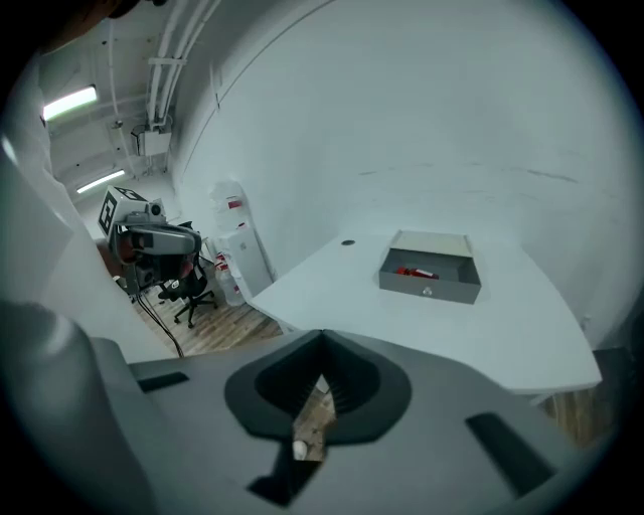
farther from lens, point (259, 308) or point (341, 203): point (341, 203)
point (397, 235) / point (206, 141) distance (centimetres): 215.3
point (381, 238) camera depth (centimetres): 67.8
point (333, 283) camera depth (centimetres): 45.2
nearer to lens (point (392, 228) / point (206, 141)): point (392, 228)
